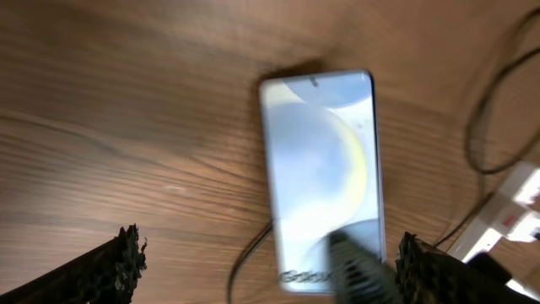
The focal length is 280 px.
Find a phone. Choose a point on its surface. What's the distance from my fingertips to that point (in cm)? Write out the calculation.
Where the fingertips would meet: at (267, 249), depth ≈ 9.5 cm
Phone: at (317, 105), depth ≈ 17.6 cm
Ahead = object depth - fingertip depth = 17.6 - 9.5 = 8.1 cm
Right of the fingertips ≈ 3.1 cm
Down from the fingertips ≈ -6.3 cm
Straight-line distance = √(ahead² + right² + down²) = √(8.1² + 3.1² + (-6.3)²) = 10.7 cm
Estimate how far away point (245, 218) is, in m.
0.254
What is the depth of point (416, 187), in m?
0.324
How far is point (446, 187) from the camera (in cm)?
34.7
